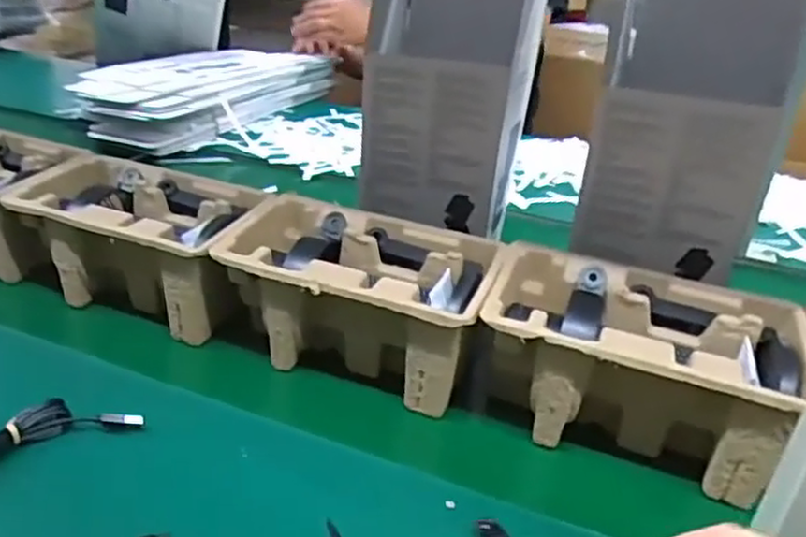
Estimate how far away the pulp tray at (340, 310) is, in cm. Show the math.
Opposite edges: (208, 253), (468, 334)
Physical span: about 24.1 cm
Span in pixels = sqrt((468 - 208)^2 + (334 - 253)^2) = 272 px
Focal length: about 720 px
Distance = focal length * physical span / span in pixels = 720 * 24.1 / 272 = 63.8 cm
